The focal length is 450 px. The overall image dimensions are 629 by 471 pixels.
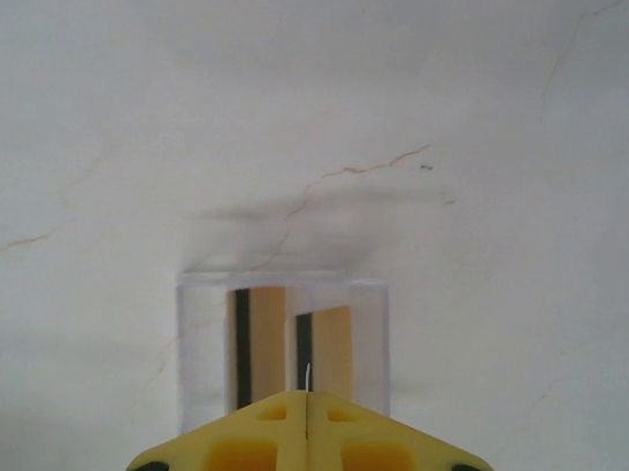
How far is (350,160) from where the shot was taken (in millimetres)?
260

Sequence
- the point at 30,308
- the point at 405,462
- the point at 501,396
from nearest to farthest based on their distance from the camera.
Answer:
the point at 405,462, the point at 501,396, the point at 30,308

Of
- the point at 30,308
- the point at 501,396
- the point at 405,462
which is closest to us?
the point at 405,462

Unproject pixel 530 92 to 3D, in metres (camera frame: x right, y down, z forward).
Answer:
(0.119, -0.079, 0.254)

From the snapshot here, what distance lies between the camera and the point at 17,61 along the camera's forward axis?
0.28 m

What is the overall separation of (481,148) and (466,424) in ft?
0.50

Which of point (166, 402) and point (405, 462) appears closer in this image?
point (405, 462)

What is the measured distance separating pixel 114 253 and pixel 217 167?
8.1 centimetres

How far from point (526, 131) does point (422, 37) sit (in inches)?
3.08

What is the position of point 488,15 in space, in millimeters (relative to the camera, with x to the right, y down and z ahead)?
(97, -123, 257)

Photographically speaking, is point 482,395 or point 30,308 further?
point 30,308

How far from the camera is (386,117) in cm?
25.9

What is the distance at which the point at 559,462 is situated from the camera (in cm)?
24.3

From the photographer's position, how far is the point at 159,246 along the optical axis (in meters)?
0.27

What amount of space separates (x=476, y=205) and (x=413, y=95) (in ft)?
0.23

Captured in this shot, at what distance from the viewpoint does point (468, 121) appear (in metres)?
0.26

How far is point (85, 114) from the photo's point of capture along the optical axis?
0.27 m

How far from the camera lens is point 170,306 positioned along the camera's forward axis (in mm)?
263

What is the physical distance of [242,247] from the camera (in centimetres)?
26.2

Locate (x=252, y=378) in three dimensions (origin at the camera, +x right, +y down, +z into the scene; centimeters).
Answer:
(-2.8, 6.5, 20.1)

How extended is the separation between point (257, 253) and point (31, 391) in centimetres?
16.4

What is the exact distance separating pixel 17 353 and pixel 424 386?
0.24 metres

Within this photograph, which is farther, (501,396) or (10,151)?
(10,151)
